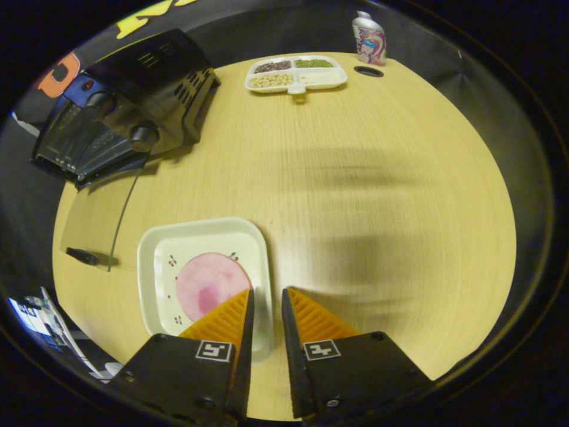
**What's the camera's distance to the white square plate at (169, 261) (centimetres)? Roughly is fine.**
17

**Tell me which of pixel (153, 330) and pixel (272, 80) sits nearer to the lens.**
pixel (153, 330)

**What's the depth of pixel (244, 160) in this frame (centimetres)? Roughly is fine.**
20

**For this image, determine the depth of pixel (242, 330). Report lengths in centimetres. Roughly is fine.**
8

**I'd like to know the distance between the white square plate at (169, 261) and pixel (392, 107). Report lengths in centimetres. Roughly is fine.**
36

